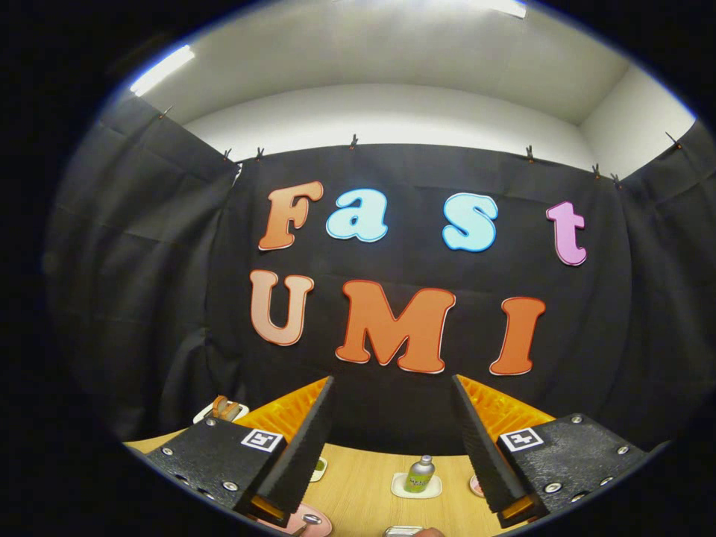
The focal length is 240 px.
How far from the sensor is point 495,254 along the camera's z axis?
704mm

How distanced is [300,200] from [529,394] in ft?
4.03

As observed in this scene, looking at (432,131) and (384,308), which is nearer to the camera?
(384,308)

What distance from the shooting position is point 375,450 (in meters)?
0.67

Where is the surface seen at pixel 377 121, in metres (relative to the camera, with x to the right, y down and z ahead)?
(0.072, -0.968, 1.167)

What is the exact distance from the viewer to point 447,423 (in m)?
0.64

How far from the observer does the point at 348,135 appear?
1174 millimetres

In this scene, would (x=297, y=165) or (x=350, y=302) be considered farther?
(x=297, y=165)

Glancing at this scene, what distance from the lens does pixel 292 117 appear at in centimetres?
133.5

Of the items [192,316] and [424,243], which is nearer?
[424,243]

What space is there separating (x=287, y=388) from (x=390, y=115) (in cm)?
165.7

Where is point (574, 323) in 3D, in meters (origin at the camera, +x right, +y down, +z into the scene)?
(0.730, 0.212, 0.570)

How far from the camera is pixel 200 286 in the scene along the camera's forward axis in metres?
0.95

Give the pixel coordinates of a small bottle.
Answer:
(421,473)

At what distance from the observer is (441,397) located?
0.66 meters

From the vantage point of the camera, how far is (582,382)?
19.82 inches

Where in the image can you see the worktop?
[361,485]

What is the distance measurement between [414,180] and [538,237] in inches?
20.24

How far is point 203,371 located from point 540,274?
4.708ft
